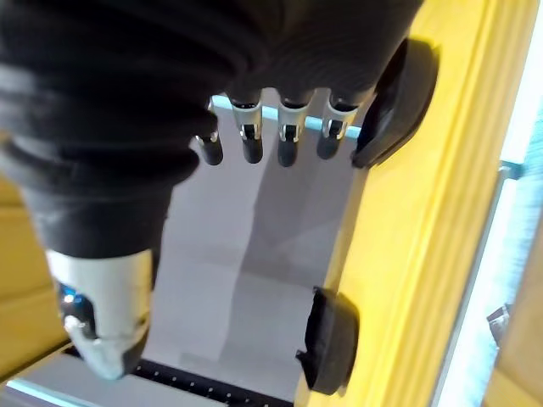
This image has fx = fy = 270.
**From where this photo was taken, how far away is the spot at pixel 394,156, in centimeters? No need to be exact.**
44 centimeters

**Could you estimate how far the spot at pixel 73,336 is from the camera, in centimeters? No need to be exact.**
9 centimeters

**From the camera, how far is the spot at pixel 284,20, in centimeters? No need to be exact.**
7 centimeters

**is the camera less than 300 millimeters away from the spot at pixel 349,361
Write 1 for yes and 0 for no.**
0

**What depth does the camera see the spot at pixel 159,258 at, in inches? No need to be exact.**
4 inches

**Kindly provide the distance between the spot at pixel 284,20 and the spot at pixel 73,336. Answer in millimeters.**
111 millimeters

